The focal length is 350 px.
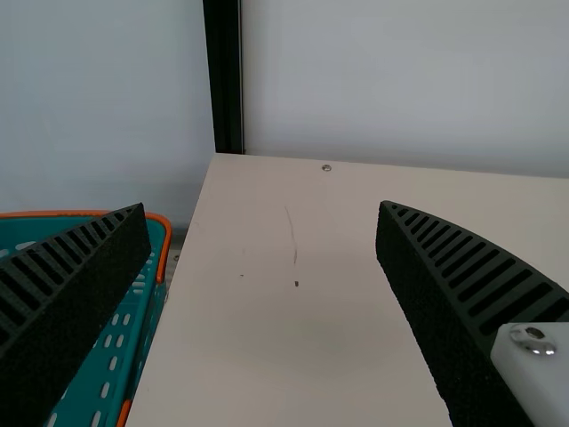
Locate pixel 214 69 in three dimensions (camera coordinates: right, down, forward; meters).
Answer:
(-0.089, -0.176, 0.441)

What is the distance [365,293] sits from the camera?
0.36 meters

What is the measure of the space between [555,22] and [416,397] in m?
0.47

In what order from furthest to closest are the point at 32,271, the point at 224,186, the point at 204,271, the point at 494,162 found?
the point at 494,162 > the point at 224,186 > the point at 204,271 > the point at 32,271

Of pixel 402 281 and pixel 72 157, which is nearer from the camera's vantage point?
pixel 402 281

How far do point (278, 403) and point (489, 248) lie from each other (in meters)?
0.25

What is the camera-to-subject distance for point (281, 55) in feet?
1.54

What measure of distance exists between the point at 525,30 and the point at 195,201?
1.831ft

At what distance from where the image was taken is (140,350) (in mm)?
333

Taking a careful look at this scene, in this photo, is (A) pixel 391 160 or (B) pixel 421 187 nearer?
(B) pixel 421 187

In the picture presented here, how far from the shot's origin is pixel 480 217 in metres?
0.46

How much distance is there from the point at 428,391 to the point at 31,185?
701 mm

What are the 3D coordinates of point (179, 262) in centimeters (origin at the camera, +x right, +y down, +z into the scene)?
(-11.4, 5.9, 37.3)

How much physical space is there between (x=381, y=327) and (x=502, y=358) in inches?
11.52

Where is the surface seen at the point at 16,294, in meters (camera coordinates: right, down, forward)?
(-0.060, 0.020, 0.077)

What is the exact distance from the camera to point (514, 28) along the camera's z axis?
1.431ft

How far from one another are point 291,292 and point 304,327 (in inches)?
1.58

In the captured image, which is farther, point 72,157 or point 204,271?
point 72,157

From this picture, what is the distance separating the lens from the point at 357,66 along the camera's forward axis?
1.563 ft

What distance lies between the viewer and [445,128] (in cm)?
53.8

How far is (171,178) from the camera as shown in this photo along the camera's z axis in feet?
2.00

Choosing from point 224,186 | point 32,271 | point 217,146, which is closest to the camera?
point 32,271

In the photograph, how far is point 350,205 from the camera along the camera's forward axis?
17.87 inches
